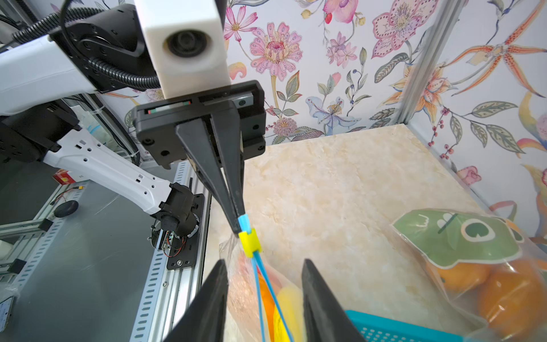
Please compare the spot at (266, 30) and the slider located at (247, 242) and say which is nearer to the camera.
slider located at (247, 242)
distance from camera to the spot at (73, 290)? [cm] Leave out the unit.
47.1
closest to cam between the spot at (295, 39) and the spot at (292, 156)?
spot at (295, 39)
Give me the depth of the spot at (482, 57). [cm] Leave out the unit.
45.2
